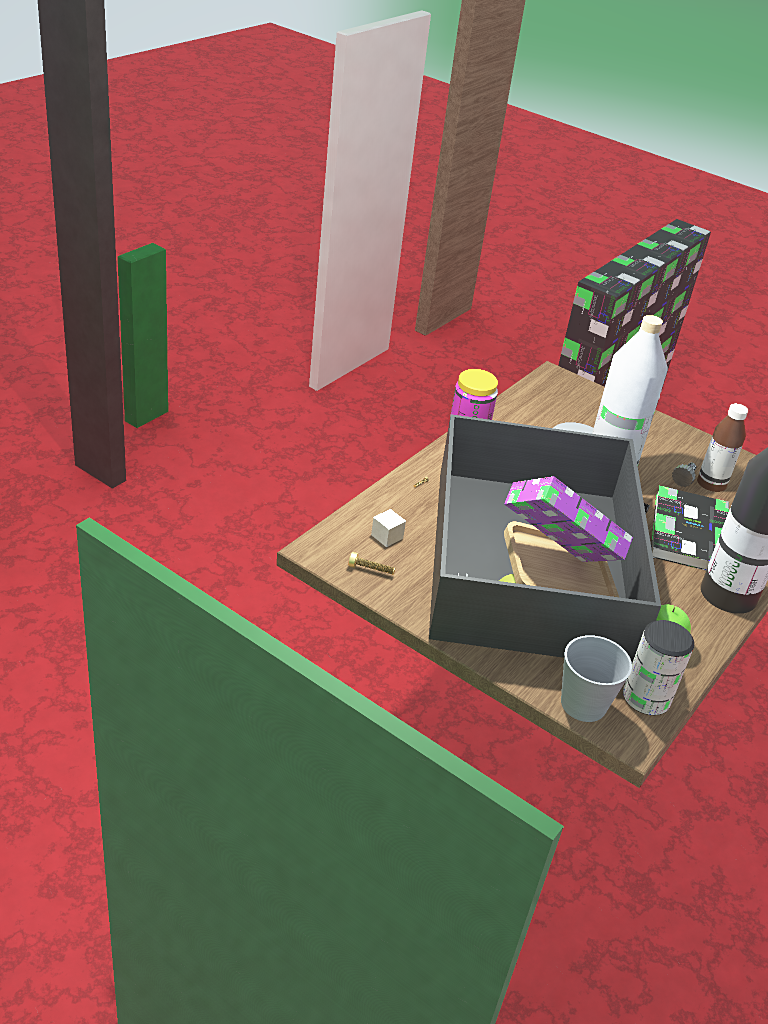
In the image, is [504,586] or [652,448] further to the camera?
[652,448]

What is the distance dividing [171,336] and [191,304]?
9.76 inches

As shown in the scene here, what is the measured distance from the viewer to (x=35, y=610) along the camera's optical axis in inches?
109.72

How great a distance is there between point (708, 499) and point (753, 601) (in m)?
0.252

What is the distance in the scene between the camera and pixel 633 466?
1.740 meters

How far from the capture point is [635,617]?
1502 mm

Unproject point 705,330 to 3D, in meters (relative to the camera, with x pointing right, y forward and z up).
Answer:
(1.275, 4.381, 0.720)

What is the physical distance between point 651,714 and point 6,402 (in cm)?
259.9

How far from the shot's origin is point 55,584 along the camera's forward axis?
2.867 meters

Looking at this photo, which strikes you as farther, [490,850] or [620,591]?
[620,591]

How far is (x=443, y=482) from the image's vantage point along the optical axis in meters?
1.731

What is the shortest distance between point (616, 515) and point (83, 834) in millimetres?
1301

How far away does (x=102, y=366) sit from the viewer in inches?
116.06

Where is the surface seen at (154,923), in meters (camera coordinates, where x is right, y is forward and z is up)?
(-0.349, 1.681, -0.626)

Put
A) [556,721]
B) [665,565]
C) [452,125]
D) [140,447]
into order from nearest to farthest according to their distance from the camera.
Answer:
[556,721], [665,565], [140,447], [452,125]

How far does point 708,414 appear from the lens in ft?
12.740

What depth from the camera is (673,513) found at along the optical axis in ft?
5.976
